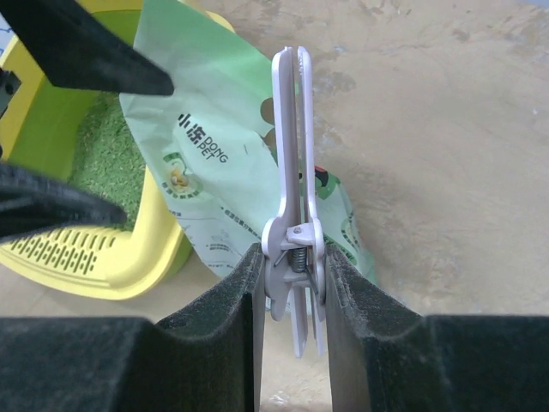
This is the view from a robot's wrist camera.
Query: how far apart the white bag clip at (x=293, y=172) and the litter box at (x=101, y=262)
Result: The white bag clip at (x=293, y=172) and the litter box at (x=101, y=262) sit about 33.5 centimeters from each other.
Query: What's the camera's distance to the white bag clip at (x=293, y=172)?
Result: The depth at the white bag clip at (x=293, y=172) is 13.9 centimeters.
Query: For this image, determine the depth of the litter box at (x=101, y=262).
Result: By my estimate, the litter box at (x=101, y=262) is 40.5 centimeters from the camera.
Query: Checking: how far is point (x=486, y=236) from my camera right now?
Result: Along the camera's viewing axis, point (x=486, y=236) is 39.9 centimeters out.
